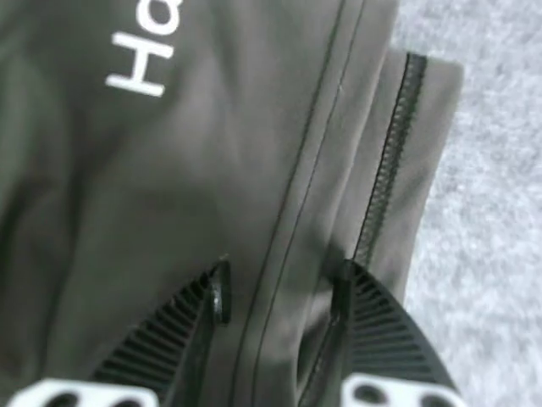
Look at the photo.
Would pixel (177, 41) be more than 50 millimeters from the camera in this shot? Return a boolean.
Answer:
true
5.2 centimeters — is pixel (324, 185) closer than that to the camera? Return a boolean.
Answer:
false
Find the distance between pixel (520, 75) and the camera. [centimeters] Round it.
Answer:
13 centimeters
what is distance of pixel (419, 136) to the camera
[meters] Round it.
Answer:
0.13 meters
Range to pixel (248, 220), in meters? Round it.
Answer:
0.12 meters
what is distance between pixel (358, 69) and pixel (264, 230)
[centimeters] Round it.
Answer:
6 centimeters
